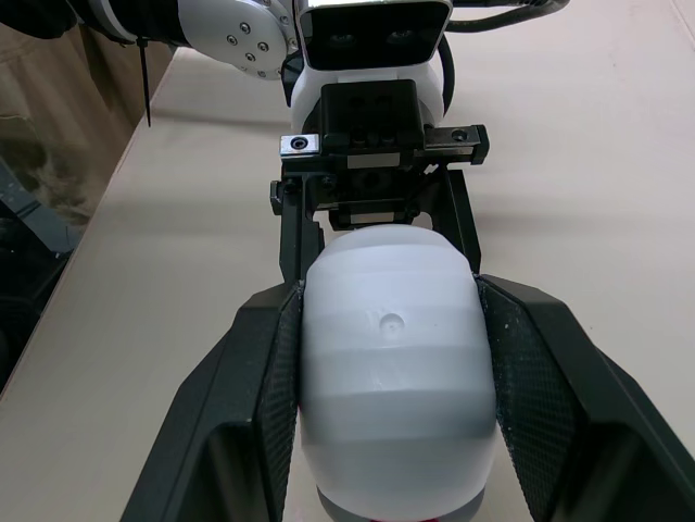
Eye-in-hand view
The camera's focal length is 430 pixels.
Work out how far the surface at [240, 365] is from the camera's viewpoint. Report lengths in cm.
roughly 6.6 cm
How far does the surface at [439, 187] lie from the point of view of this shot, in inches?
roughly 6.8 in
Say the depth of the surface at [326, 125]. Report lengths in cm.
roughly 15.7 cm
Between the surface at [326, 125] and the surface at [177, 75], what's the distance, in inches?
roughly 10.4 in
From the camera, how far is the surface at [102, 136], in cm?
roughly 66.3 cm
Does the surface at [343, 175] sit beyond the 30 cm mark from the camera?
no
